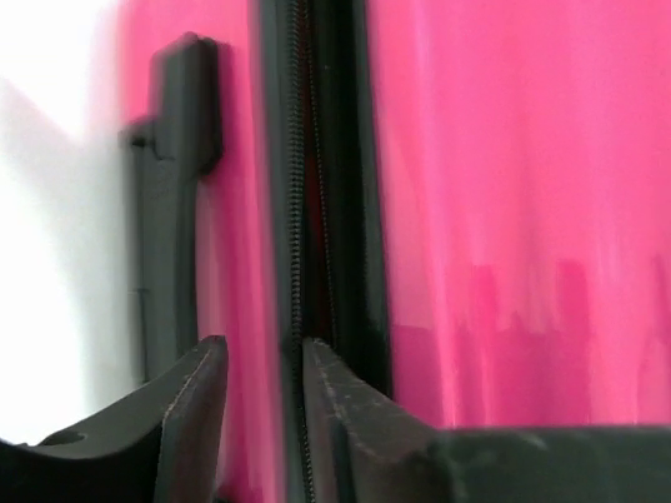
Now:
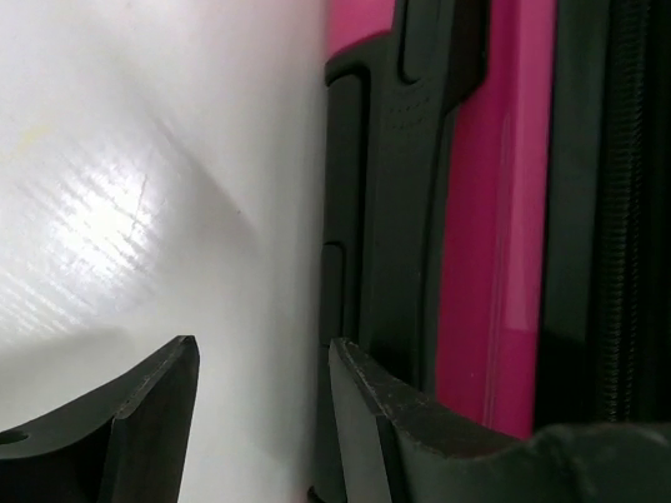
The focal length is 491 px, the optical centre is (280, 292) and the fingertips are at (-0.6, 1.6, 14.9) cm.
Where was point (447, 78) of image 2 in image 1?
[182, 159]
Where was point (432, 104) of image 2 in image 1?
[174, 179]
